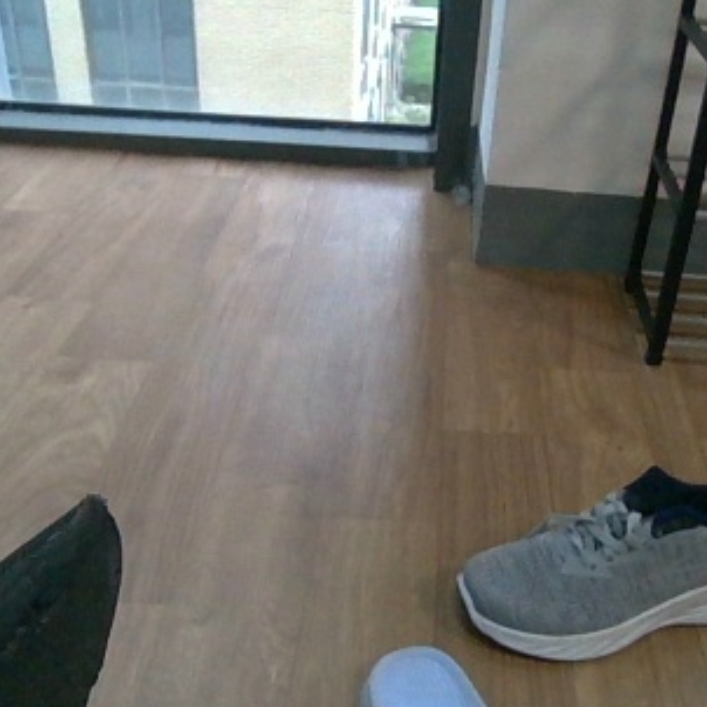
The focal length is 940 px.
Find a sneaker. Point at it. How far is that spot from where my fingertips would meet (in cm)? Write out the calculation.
Where the fingertips would meet: pixel (488, 529), depth ≈ 10.2 cm
Sneaker: pixel (670, 553), depth ≈ 67.7 cm
Forward = object depth - fingertip depth = 67.7 - 10.2 = 57.5 cm
Right of the fingertips ≈ 18.3 cm
Down from the fingertips ≈ 13.9 cm
Straight-line distance = √(forward² + right² + down²) = √(57.5² + 18.3² + 13.9²) = 61.9 cm
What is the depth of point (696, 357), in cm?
107.7
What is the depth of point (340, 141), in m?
1.66
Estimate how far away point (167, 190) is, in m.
1.49
